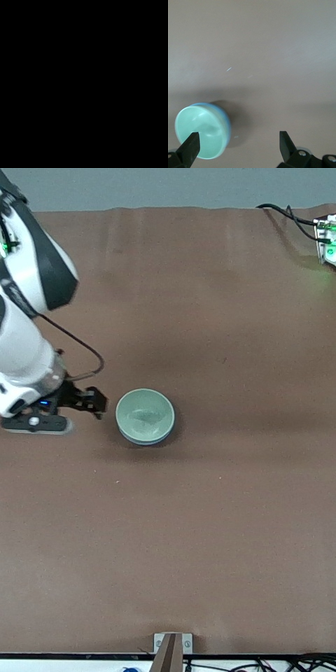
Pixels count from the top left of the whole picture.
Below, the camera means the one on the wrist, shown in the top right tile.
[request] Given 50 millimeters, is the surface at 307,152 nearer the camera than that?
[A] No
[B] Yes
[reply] A
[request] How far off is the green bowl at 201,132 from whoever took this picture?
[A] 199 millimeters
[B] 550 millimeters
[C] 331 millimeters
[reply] C
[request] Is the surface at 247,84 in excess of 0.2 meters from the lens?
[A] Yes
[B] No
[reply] A
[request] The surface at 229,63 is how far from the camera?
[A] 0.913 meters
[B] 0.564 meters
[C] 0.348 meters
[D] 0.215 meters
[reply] C
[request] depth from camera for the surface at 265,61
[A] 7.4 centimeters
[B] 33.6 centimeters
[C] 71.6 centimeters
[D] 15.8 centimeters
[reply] B
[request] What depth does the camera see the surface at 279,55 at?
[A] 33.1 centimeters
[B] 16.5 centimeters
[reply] A
